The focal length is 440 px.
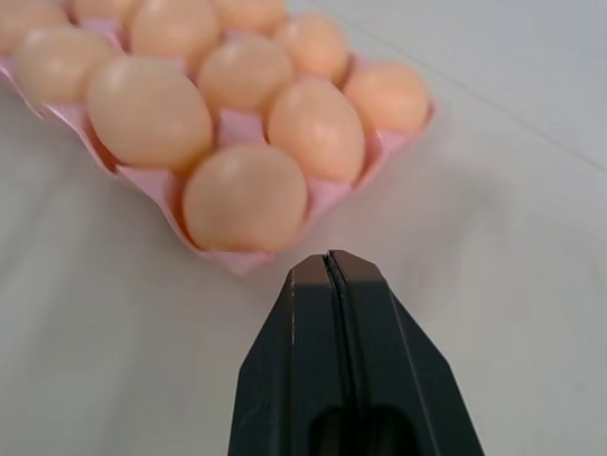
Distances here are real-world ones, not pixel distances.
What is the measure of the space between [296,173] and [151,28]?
0.094m

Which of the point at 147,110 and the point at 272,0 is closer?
the point at 147,110

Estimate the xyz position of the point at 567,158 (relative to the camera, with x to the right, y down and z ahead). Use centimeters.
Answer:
(13.1, -3.4, 21.7)

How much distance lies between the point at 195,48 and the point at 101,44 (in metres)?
0.036

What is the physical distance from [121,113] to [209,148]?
0.031 metres

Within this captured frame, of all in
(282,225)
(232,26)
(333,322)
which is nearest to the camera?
(333,322)

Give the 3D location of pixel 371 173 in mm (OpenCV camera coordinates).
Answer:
(26, -21, 171)

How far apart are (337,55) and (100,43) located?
0.317 feet

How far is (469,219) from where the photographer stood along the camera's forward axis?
7.26 inches

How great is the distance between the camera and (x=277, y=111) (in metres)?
0.161

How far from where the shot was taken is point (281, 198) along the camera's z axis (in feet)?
0.466

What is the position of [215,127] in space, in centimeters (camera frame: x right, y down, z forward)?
(-3.3, -3.7, 16.5)

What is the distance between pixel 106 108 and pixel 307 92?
0.229ft

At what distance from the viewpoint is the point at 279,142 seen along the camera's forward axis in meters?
0.159

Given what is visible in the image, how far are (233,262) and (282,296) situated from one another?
68 millimetres

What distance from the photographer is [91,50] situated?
16.7cm

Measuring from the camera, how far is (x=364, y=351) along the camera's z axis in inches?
2.43

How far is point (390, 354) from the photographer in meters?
0.062

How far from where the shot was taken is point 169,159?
0.498 feet

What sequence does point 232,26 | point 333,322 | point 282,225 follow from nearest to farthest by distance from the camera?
1. point 333,322
2. point 282,225
3. point 232,26

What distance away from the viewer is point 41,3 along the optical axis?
0.608 feet
